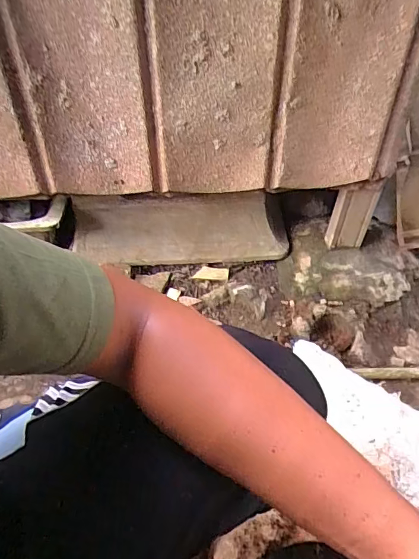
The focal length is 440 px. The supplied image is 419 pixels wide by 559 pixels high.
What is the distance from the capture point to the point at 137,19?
0.608 m

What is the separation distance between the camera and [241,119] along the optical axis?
693 millimetres

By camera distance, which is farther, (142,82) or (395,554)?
(142,82)

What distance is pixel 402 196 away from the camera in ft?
3.001

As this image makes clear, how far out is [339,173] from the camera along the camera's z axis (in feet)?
2.574

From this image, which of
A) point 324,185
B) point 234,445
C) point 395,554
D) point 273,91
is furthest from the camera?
point 324,185

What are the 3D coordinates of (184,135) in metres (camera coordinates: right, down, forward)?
(-0.039, -0.230, 0.708)

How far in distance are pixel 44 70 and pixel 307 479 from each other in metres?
0.654

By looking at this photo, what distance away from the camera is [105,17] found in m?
0.609

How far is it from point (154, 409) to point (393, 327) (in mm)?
743

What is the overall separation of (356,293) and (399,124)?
350mm

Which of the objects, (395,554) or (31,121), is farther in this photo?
(31,121)

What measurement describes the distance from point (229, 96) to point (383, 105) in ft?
0.794

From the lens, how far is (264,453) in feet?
1.007

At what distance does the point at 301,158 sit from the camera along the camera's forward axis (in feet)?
2.498

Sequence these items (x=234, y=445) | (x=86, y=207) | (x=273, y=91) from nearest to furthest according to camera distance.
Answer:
(x=234, y=445) < (x=273, y=91) < (x=86, y=207)

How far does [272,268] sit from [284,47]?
1.617ft

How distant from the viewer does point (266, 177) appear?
30.08 inches

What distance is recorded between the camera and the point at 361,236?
937 millimetres

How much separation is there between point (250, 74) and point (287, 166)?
171mm

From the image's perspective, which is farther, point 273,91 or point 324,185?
point 324,185

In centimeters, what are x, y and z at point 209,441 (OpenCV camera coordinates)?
(0.0, 12.2, 33.2)

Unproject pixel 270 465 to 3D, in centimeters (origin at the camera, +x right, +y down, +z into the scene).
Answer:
(4.2, 12.9, 30.7)
